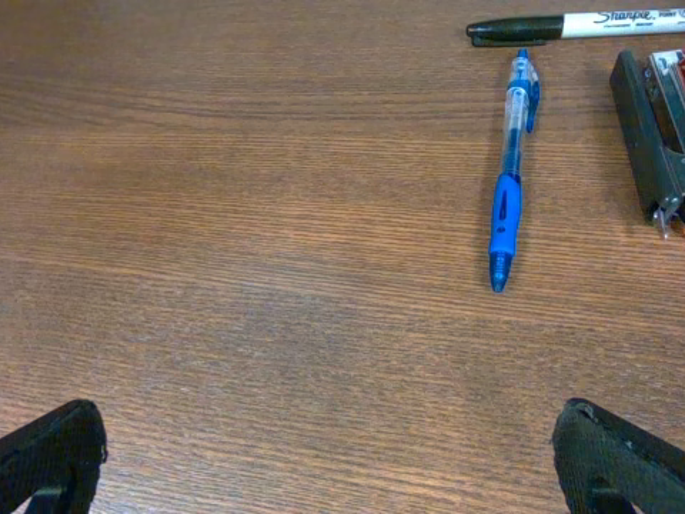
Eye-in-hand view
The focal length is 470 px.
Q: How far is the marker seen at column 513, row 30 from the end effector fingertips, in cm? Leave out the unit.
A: 24.9
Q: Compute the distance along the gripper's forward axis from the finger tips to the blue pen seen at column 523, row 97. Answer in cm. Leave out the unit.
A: 17.4
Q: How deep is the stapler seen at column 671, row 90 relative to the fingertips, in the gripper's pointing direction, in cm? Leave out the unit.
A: 14.9
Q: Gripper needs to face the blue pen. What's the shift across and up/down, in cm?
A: right by 9.5; up by 4.3
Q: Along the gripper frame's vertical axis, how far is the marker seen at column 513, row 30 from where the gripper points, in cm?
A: up by 7.3
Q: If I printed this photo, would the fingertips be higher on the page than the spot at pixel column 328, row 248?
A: no
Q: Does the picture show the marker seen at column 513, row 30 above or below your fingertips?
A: above
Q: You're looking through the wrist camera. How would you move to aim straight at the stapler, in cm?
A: right by 15.2; up by 4.9
